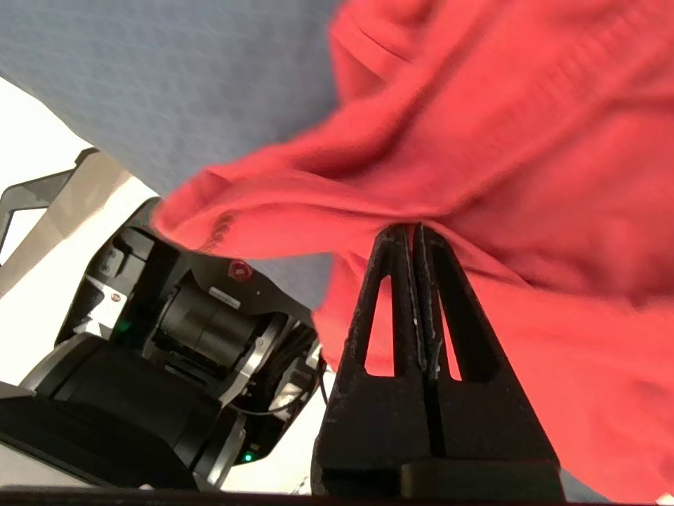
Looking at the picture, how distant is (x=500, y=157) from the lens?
12.4cm

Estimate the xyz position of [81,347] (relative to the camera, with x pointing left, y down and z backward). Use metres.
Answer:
(0.222, 0.083, -0.409)

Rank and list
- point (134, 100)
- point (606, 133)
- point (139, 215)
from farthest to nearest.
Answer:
point (139, 215) > point (134, 100) > point (606, 133)

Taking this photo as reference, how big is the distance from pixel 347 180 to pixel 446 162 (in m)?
0.031

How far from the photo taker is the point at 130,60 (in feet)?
0.538

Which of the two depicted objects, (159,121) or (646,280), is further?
(159,121)

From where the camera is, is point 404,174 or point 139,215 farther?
point 139,215

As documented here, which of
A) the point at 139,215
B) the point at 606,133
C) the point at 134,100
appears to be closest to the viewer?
the point at 606,133

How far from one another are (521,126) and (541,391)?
0.088 meters

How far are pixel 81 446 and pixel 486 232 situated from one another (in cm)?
32.4

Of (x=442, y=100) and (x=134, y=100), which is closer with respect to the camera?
(x=442, y=100)

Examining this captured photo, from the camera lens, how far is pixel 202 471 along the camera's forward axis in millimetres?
383

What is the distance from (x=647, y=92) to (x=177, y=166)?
161mm

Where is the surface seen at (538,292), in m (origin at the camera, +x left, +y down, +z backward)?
(-0.060, 0.012, -0.129)

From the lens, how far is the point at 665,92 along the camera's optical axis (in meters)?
0.111

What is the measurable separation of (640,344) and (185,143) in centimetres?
17.0

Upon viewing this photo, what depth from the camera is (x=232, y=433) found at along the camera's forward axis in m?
0.420

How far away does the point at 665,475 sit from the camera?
14.5cm

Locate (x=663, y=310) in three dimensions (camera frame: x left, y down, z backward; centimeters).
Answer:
(-9.3, 1.6, -12.2)

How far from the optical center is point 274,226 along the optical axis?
14.9cm

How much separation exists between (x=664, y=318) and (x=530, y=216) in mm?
48

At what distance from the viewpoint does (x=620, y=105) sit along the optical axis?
0.114 metres

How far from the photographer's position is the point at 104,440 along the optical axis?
34.0 cm
